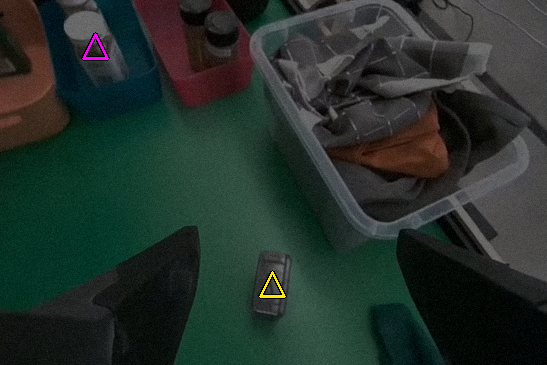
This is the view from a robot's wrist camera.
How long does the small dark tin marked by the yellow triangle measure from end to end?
About 6.0 cm.

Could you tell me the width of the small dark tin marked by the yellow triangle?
About 3.1 cm.

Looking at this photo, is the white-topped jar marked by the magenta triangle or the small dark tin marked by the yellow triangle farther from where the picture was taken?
The white-topped jar.

